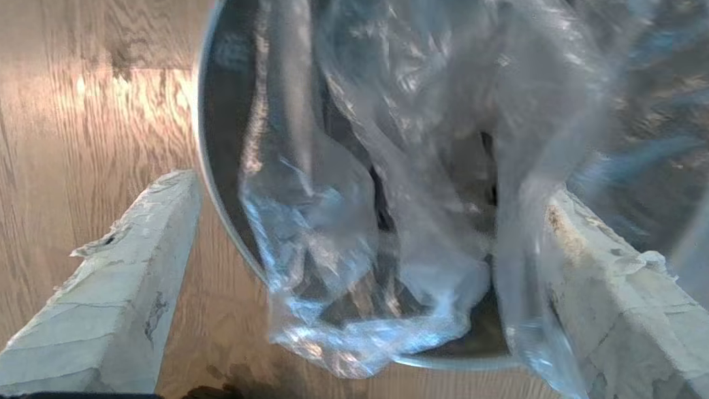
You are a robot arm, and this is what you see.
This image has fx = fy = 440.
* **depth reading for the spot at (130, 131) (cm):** 62.4
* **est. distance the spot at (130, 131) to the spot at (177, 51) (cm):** 14.5
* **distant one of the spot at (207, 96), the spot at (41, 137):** spot at (41, 137)
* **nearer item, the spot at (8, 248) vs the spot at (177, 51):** spot at (177, 51)
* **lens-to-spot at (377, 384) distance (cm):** 57.8
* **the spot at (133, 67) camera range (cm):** 59.8
